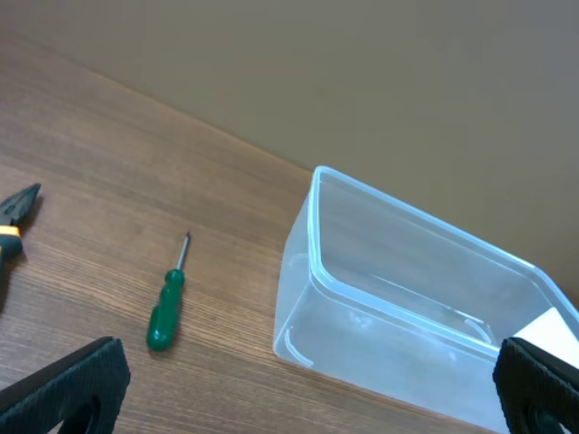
Input: Is the container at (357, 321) to the gripper's left or to its right? Format: JSON
Output: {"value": "right"}
Input: Euclidean distance, fingertips → the screwdriver (centimetres)? Round it. Format: JSON
Output: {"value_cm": 21}
Input: how far forward must the claw go to be level with the container
I need it in centimetres. Round it. Format: JSON
Output: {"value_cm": 13}
